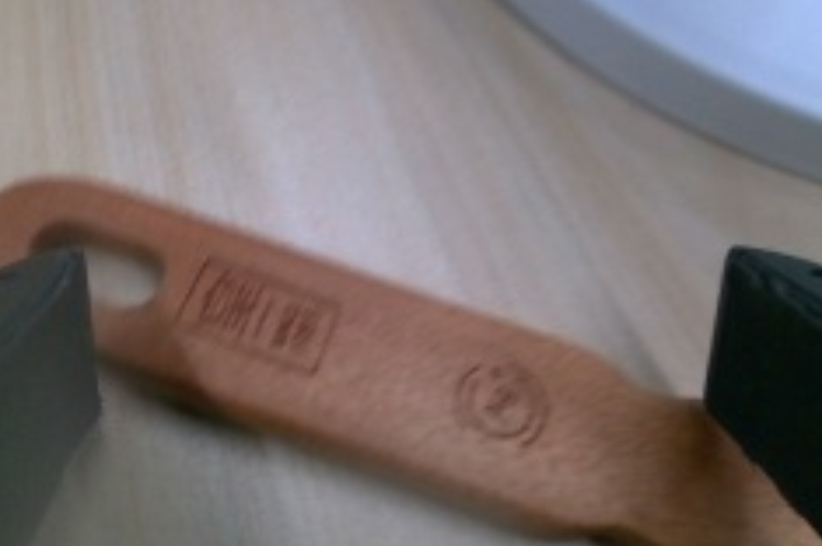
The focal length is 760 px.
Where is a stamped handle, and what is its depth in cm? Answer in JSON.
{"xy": [337, 362], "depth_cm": 10.0}
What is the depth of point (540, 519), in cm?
9.4
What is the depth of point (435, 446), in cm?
9.5
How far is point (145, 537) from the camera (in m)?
0.094
